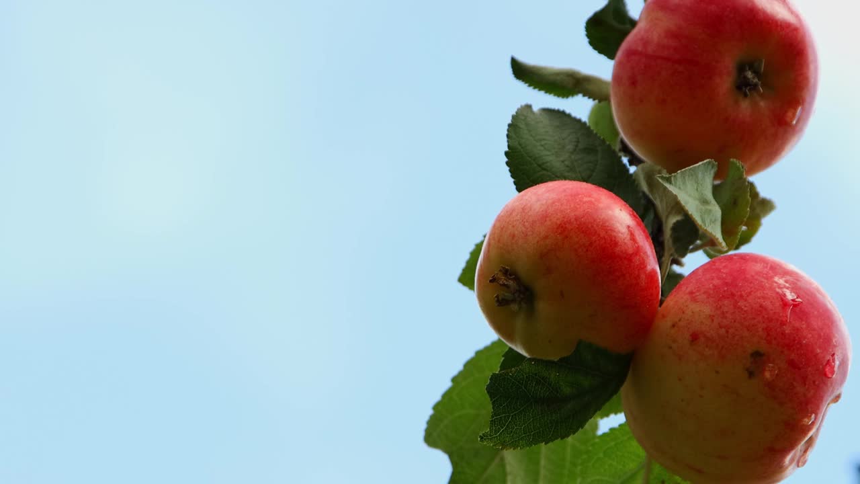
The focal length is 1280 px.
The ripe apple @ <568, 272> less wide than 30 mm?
No

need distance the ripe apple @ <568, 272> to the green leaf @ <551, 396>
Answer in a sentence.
They're about 45 mm apart.

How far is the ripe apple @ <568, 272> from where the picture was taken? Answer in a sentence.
That's 430 mm.

